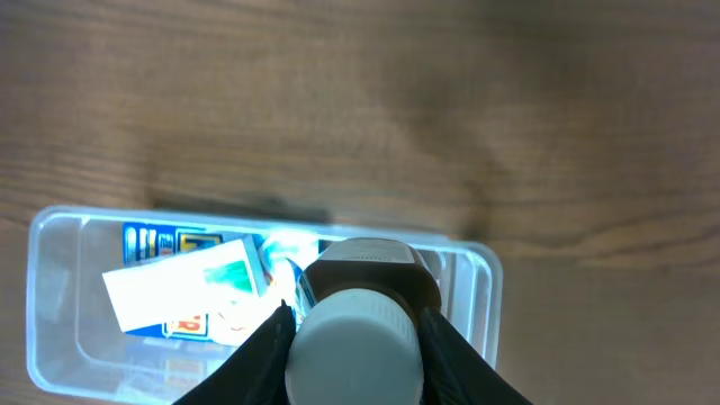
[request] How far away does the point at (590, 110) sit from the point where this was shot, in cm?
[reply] 30.8 centimeters
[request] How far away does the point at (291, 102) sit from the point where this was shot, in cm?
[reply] 33.1 centimeters
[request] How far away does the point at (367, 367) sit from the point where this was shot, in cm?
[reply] 7.5 centimeters
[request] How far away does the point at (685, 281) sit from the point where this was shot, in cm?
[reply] 30.8 centimeters
